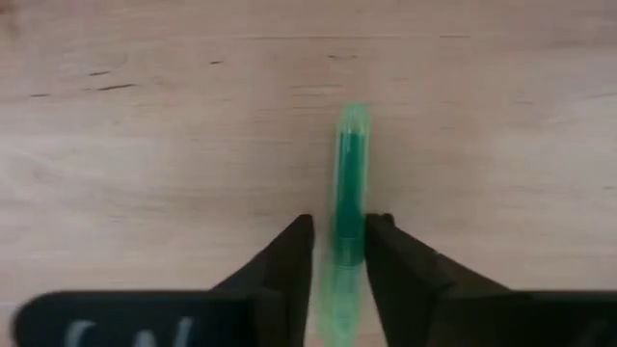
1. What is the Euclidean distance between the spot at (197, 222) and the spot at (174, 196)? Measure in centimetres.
1.2 centimeters
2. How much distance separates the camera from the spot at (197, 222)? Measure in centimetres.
10.7 centimeters
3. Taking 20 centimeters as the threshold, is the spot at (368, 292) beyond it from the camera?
no
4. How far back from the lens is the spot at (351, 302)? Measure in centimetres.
11.3 centimeters
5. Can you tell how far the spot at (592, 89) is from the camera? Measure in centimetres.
9.4 centimeters
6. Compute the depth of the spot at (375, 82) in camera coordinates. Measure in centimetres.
9.3 centimeters
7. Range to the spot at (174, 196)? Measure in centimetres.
10.4 centimeters
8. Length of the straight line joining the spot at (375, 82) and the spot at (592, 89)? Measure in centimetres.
6.6 centimeters
